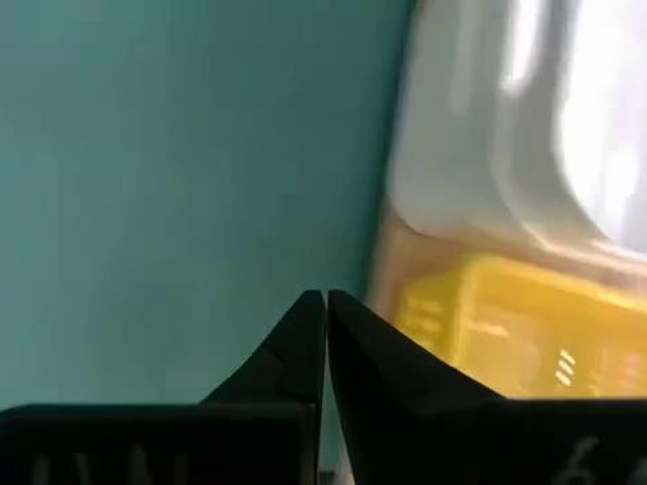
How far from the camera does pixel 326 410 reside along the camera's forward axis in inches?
9.22

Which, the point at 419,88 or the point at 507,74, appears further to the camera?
the point at 419,88

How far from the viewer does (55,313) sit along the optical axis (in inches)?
7.66

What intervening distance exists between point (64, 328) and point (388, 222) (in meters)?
0.161

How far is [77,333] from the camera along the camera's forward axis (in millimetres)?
197

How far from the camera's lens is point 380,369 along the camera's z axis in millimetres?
70

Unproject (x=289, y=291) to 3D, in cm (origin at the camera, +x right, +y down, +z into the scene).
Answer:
(-1.9, 2.6, 23.2)

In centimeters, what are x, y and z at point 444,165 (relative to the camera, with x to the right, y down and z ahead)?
(5.1, -3.3, 19.1)

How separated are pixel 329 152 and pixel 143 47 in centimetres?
10.9

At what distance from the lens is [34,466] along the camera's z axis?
3.4 cm

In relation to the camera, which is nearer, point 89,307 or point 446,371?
point 446,371

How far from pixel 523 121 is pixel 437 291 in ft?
0.276

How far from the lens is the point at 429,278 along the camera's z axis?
212 mm

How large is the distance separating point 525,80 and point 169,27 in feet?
0.551

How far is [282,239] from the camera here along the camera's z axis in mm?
231

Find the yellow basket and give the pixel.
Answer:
(538, 342)

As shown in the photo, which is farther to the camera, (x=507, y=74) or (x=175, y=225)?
(x=175, y=225)

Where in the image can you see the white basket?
[565, 121]

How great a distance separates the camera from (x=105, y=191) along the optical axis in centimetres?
20.3
